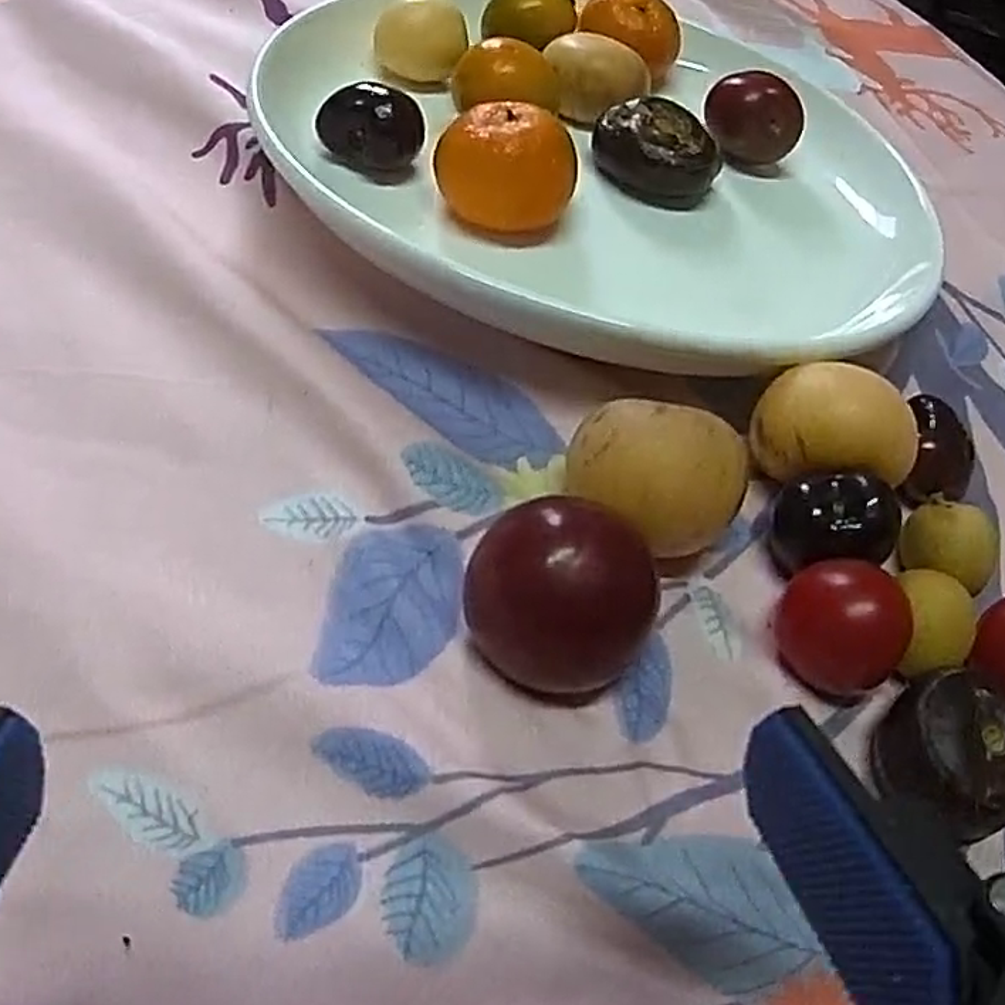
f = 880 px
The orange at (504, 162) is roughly 45 mm across.
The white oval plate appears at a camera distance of 287 mm.
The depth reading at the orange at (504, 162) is 251 mm.
